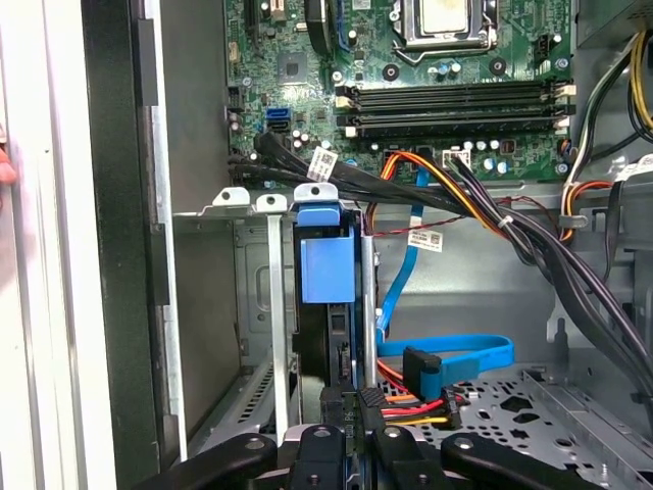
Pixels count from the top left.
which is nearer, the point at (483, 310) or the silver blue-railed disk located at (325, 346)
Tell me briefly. That would be the silver blue-railed disk located at (325, 346).
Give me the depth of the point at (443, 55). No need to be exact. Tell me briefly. Roughly 29 centimeters.
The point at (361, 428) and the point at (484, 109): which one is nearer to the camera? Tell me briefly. Going with the point at (361, 428).
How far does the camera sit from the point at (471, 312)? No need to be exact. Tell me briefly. It's about 32 centimeters away.
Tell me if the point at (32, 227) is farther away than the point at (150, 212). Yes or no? yes
